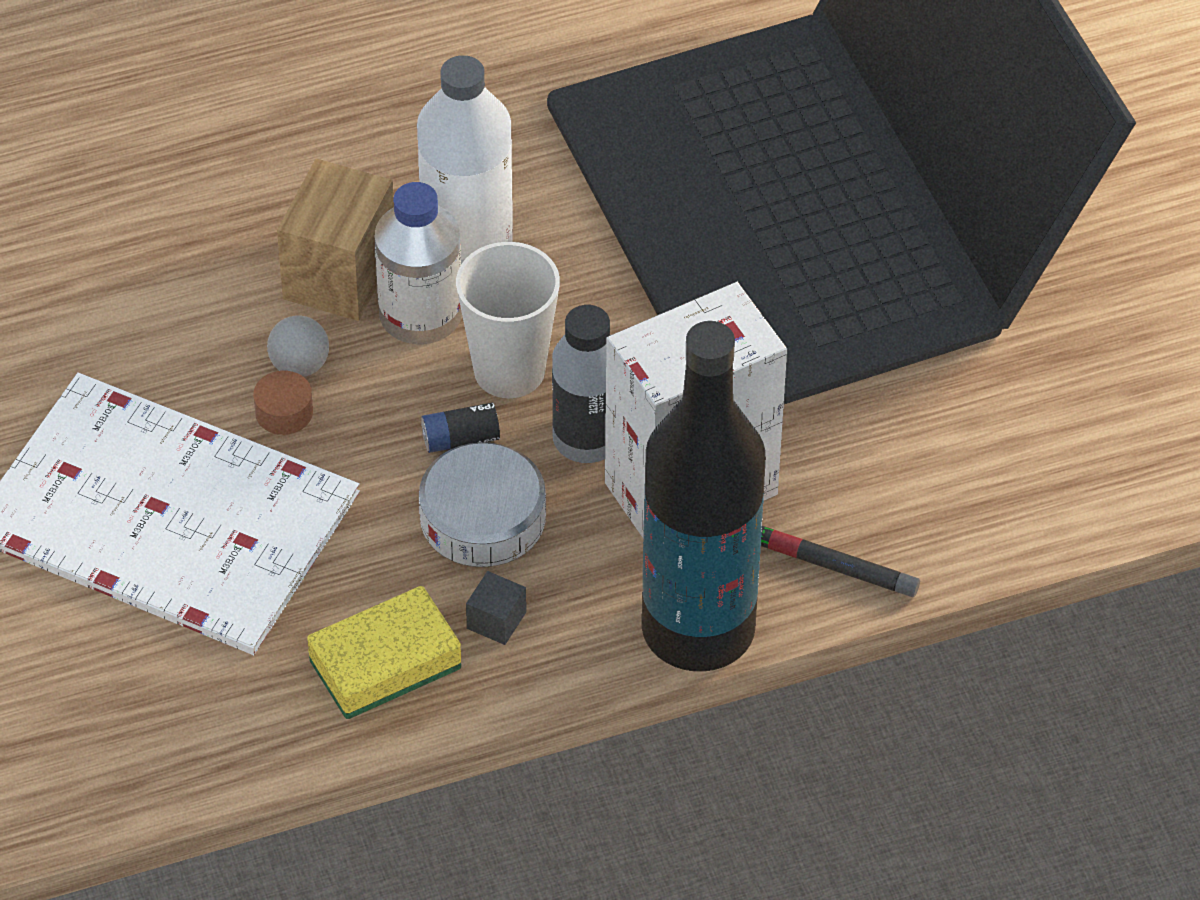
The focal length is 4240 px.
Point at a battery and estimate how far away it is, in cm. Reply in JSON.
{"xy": [460, 427], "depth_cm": 289.0}
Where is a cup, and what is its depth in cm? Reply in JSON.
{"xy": [508, 315], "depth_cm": 294.1}
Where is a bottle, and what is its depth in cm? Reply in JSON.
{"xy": [581, 385], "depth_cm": 283.4}
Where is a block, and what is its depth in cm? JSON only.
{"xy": [333, 239], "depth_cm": 292.3}
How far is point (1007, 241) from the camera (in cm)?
294.9
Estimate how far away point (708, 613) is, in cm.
274.4
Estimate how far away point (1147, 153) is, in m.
3.08
